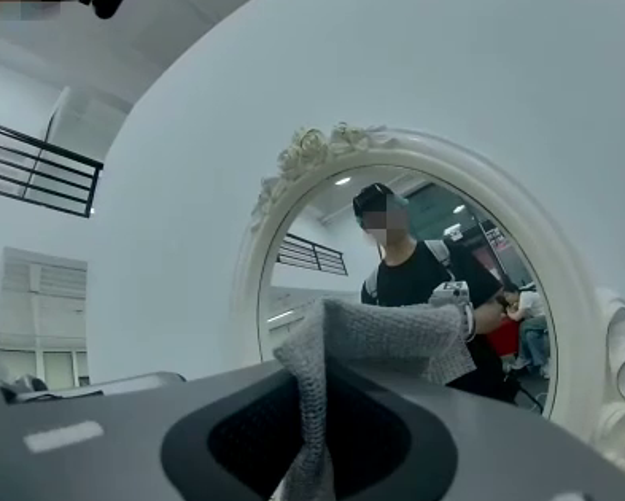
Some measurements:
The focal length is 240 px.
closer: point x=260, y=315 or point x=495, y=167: point x=495, y=167
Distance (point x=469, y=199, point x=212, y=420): 348 millimeters
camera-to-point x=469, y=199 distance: 283 millimeters
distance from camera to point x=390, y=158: 332 millimeters
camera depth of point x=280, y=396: 82 millimeters
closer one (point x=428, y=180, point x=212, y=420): point x=212, y=420
